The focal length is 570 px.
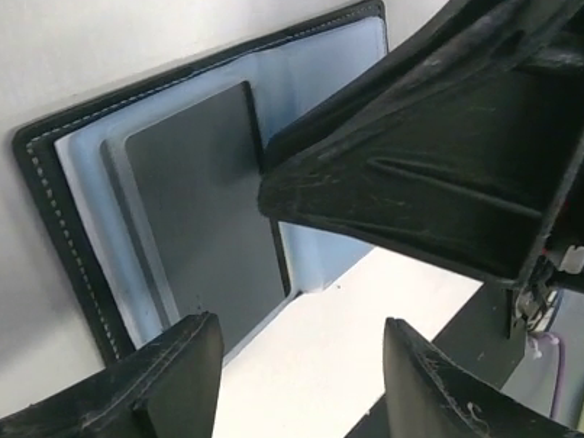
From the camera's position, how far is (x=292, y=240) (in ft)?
0.717

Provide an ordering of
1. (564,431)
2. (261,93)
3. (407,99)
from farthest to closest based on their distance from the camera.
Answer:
1. (261,93)
2. (407,99)
3. (564,431)

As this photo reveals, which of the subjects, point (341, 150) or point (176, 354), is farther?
point (341, 150)

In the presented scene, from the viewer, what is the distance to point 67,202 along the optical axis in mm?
152

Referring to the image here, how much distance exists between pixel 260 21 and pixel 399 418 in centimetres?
14.0

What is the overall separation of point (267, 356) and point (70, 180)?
0.120 meters

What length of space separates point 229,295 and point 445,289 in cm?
19.5

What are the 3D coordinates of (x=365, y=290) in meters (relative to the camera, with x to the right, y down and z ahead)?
(0.038, 0.036, 0.285)

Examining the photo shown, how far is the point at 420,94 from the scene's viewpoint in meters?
0.153

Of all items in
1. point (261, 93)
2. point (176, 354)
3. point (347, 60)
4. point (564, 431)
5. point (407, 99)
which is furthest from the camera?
point (347, 60)

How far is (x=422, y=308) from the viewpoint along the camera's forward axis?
336 millimetres

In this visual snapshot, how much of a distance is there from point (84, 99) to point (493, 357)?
1.287 ft

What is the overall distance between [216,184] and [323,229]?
0.039m

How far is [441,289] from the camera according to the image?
1.145ft

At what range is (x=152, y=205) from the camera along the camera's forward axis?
170 millimetres

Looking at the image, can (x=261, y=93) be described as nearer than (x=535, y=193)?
No

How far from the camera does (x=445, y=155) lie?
0.522 feet

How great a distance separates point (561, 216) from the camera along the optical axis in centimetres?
16.4

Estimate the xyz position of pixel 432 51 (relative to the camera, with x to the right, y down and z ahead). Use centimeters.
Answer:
(4.3, -5.1, 17.6)

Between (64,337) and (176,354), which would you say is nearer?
(176,354)

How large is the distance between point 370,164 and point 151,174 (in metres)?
0.063

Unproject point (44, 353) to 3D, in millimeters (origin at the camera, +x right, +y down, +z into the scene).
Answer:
(-71, 39, 163)

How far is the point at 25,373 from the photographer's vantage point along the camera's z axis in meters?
0.160
